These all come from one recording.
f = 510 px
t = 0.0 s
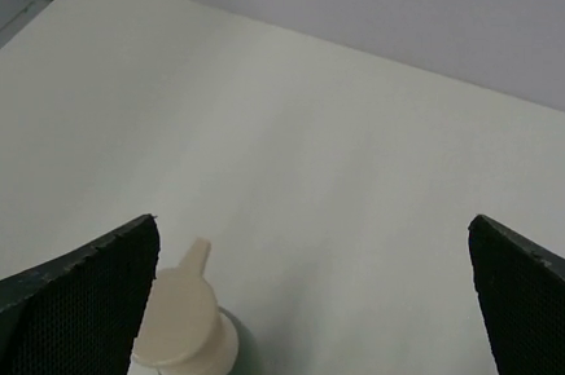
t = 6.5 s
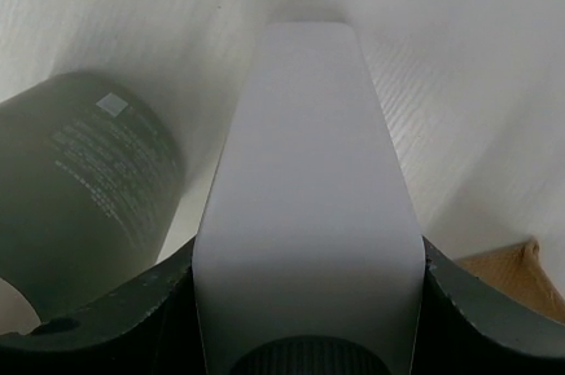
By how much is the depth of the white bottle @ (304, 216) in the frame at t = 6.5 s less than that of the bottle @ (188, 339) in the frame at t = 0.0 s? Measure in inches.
5.2 in

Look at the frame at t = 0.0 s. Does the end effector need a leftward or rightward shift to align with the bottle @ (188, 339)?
Left

